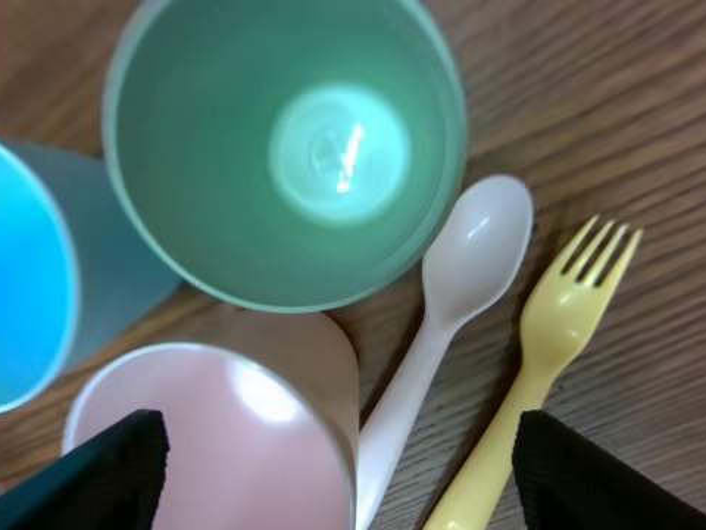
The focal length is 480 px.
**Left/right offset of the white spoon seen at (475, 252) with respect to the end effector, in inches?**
Right by 2.0in

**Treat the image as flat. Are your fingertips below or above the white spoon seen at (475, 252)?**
Below

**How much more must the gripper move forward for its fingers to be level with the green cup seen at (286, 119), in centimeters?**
10.8cm

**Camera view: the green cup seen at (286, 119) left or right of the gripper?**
Left

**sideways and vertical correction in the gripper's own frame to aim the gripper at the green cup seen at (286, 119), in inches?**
Left by 0.7in; up by 1.8in

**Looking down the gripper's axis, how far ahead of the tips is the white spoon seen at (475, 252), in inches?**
3.5in

